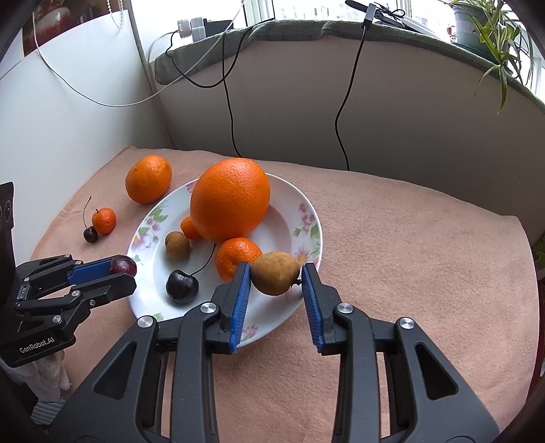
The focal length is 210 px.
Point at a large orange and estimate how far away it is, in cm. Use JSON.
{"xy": [231, 194], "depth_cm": 15.2}
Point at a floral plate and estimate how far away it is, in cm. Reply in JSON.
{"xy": [290, 226], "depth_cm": 17.7}
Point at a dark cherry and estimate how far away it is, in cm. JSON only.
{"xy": [182, 286], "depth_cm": 14.6}
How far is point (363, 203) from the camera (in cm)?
20.7
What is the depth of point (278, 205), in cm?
19.2
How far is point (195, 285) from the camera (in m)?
0.151
